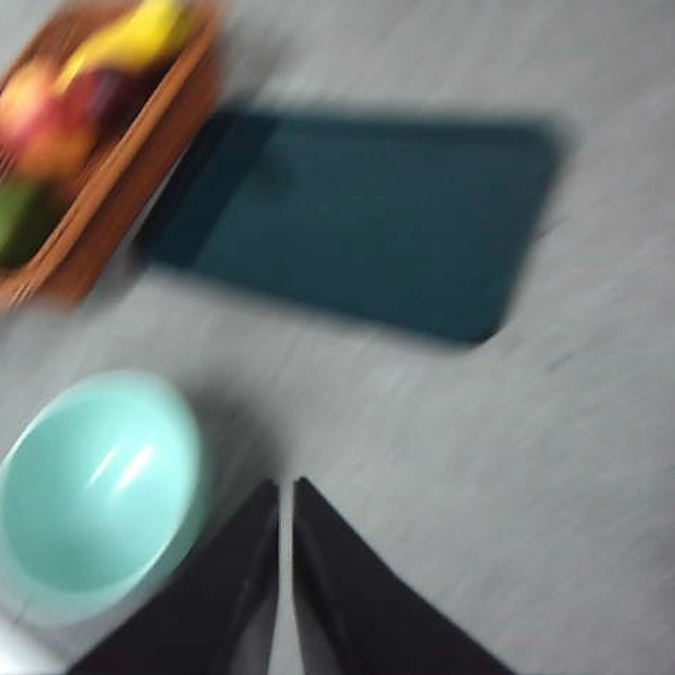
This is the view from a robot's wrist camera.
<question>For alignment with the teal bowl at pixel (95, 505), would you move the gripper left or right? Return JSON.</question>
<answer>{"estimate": "left"}</answer>
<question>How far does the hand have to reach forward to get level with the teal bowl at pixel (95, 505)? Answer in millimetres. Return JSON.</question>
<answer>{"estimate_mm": 216}</answer>
